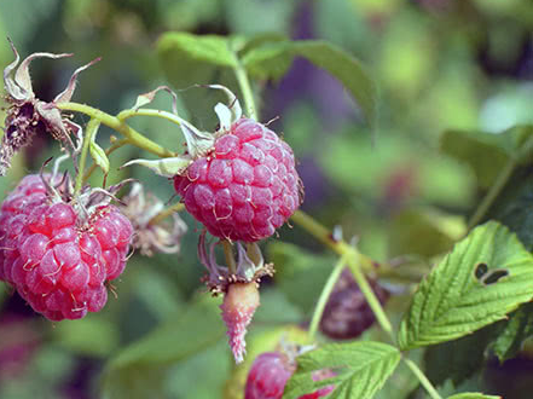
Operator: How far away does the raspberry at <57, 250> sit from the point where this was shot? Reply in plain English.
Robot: The range from the camera to the raspberry at <57, 250> is 17.8 centimeters.
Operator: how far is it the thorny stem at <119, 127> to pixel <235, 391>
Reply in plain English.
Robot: The segment joining the thorny stem at <119, 127> and pixel <235, 391> has a length of 6.9 centimeters.
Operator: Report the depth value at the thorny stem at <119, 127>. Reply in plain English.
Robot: Looking through the camera, the thorny stem at <119, 127> is about 18.5 centimeters away.
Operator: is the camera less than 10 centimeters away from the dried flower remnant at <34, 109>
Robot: No
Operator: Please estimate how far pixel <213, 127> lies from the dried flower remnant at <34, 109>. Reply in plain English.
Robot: The direct distance between pixel <213, 127> and the dried flower remnant at <34, 109> works out to 3.0 centimeters.
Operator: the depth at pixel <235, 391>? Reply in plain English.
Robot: The depth of pixel <235, 391> is 23.3 centimeters.
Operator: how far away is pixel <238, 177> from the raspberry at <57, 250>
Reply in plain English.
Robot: In the real scene, the raspberry at <57, 250> and pixel <238, 177> are separated by 2.8 centimeters, point to point.
